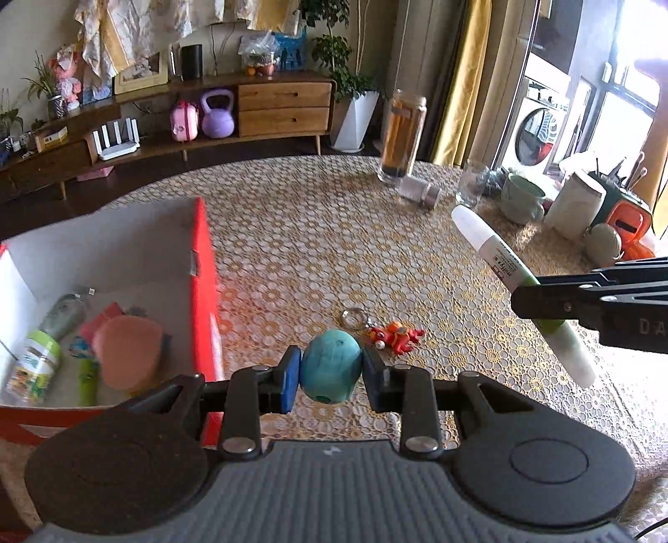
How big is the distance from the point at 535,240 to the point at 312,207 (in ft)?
1.387

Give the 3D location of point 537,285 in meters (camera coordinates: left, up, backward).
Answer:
(-0.110, -0.004, -0.140)

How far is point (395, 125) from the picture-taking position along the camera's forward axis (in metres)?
0.490

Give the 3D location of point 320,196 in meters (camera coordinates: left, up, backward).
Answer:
(0.017, 0.135, -0.511)

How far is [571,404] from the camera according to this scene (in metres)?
0.266

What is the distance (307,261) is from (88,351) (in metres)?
0.283

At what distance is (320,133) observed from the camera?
1648mm

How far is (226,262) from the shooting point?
1.248ft

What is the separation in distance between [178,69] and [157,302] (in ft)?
5.564

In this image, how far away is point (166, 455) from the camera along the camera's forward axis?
0.163ft

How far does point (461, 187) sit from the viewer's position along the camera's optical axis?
54.3 cm

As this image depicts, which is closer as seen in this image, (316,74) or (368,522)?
(368,522)

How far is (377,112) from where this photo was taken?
1833 millimetres

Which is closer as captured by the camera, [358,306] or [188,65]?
[358,306]

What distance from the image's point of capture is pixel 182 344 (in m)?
0.285

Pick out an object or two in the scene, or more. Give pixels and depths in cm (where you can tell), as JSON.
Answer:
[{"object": "teal egg-shaped ball", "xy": [330, 364], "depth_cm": 13.4}, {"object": "small bottle", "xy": [35, 364]}, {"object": "red toy keychain", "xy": [395, 334], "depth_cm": 30.8}, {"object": "red box", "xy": [203, 288]}, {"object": "wooden sideboard", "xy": [283, 109], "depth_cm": 147.4}, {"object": "tall glass jar", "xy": [403, 138]}]

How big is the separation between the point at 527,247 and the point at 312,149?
5.158 ft

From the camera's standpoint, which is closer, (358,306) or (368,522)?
(368,522)
